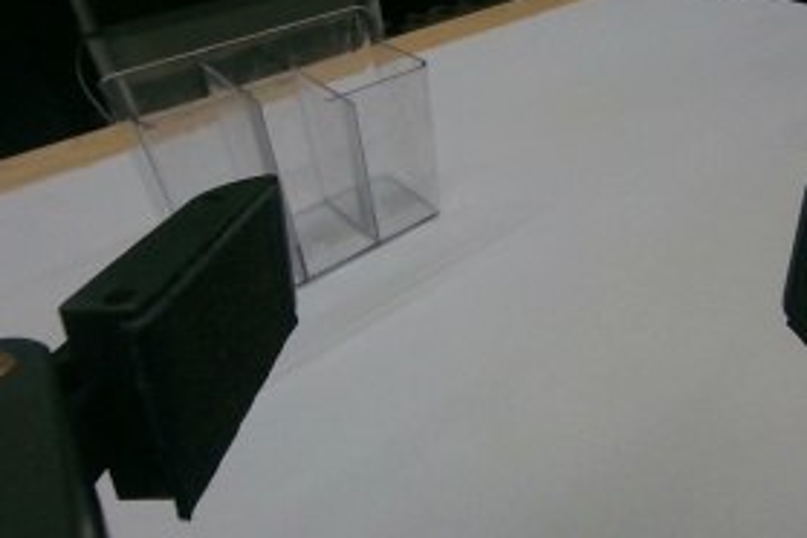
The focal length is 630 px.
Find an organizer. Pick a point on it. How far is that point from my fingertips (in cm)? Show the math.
Where the fingertips would meet: pixel (553, 248), depth ≈ 11.2 cm
Organizer: pixel (296, 102), depth ≈ 26.5 cm
Forward = object depth - fingertip depth = 26.5 - 11.2 = 15.3 cm
Right of the fingertips ≈ -9.5 cm
Down from the fingertips ≈ -5.9 cm
Straight-line distance = sqrt(forward^2 + right^2 + down^2) = sqrt(15.3^2 + (-9.5)^2 + (-5.9)^2) = 19.0 cm
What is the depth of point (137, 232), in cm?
35.5
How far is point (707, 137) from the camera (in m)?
0.41
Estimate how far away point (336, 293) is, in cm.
30.5
